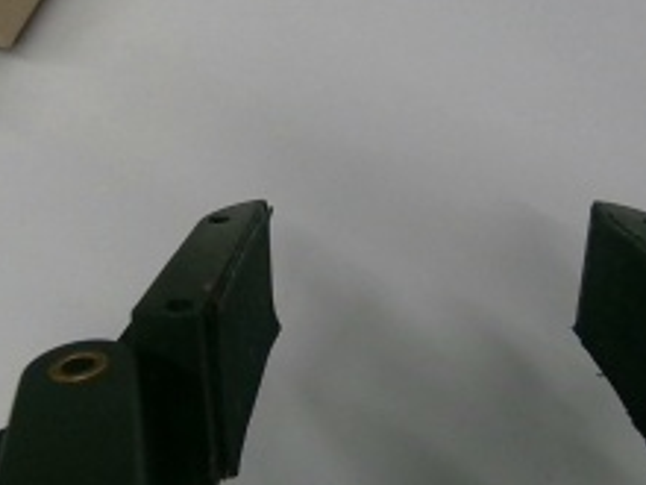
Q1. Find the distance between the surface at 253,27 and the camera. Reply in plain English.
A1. The depth at the surface at 253,27 is 15.7 centimetres.

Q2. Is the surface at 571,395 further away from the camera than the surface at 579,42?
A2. Nope.

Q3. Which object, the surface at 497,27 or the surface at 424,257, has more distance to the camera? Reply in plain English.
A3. Between the surface at 424,257 and the surface at 497,27, the one that lies farther from the camera is the surface at 497,27.

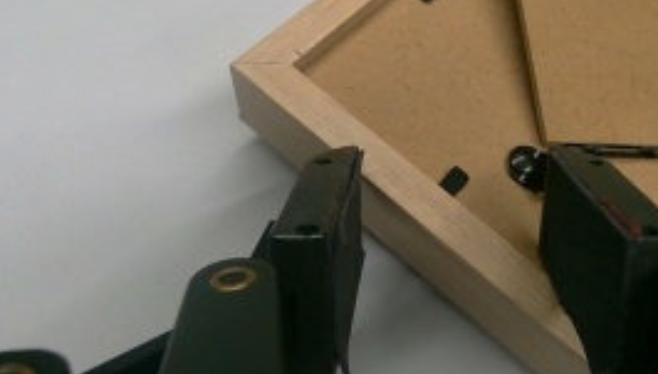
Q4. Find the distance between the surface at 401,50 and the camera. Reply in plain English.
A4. The depth at the surface at 401,50 is 11.3 centimetres.

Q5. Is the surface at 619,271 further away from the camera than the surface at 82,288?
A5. Nope.

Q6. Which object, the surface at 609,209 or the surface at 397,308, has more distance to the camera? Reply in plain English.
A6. Between the surface at 397,308 and the surface at 609,209, the one that lies farther from the camera is the surface at 397,308.

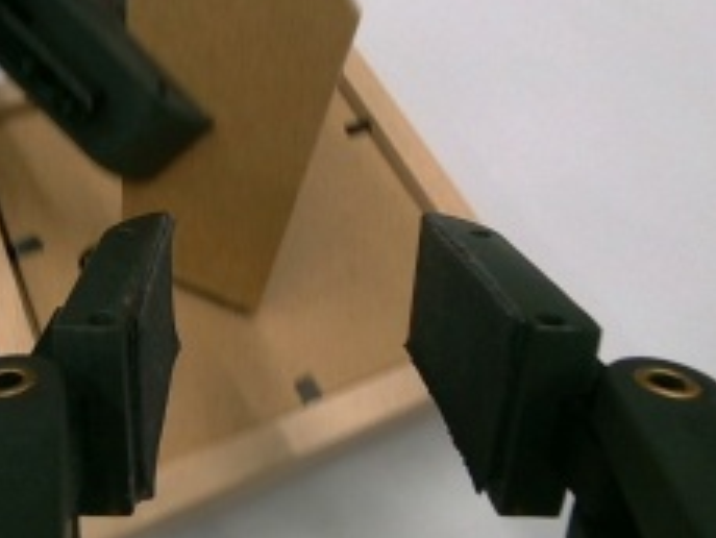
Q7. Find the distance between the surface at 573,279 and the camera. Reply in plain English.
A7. The depth at the surface at 573,279 is 21.7 centimetres.

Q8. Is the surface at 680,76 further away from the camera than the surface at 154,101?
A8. Yep.

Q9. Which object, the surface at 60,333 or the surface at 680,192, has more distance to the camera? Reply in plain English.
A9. Between the surface at 680,192 and the surface at 60,333, the one that lies farther from the camera is the surface at 680,192.

